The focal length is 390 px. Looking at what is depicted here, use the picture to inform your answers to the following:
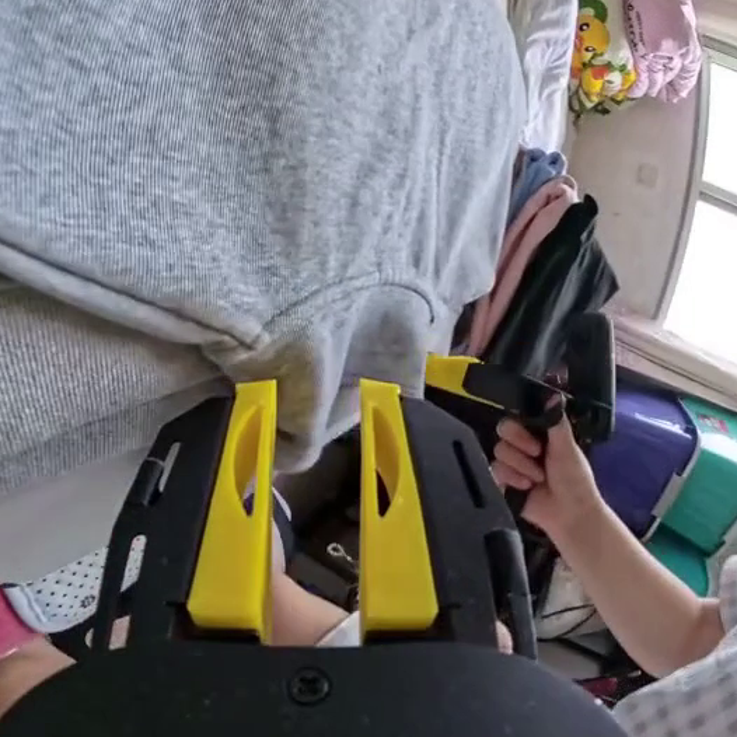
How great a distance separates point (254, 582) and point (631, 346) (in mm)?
1464

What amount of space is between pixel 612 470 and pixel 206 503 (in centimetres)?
121.4

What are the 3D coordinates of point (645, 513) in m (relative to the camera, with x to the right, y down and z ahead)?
(0.826, 0.412, 0.956)

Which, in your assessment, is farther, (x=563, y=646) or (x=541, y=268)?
(x=563, y=646)

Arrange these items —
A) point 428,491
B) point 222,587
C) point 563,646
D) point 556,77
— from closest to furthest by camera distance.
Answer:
point 222,587
point 428,491
point 556,77
point 563,646

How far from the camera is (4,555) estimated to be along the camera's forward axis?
8.7 centimetres

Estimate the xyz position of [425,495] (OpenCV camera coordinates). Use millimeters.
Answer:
(13, 27, 83)

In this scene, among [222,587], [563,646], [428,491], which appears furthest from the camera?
[563,646]

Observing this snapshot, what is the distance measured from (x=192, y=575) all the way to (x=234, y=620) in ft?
0.040

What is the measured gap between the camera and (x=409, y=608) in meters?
0.061

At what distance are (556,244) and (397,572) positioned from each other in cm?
47.4

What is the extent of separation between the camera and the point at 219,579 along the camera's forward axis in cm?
6.2

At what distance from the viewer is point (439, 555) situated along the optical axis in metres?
0.071

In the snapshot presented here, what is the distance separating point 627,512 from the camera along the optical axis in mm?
983

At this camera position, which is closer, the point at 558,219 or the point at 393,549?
the point at 393,549

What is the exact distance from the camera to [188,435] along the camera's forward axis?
91 millimetres

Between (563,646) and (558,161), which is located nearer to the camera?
(558,161)

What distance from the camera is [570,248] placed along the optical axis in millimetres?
441

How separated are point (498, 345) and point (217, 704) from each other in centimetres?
48.4

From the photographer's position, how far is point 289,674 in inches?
1.77

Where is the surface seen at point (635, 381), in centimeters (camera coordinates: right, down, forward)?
(88.7, 3.8, 114.3)

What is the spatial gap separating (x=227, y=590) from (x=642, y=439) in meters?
1.202

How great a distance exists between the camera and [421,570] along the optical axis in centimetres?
6.8
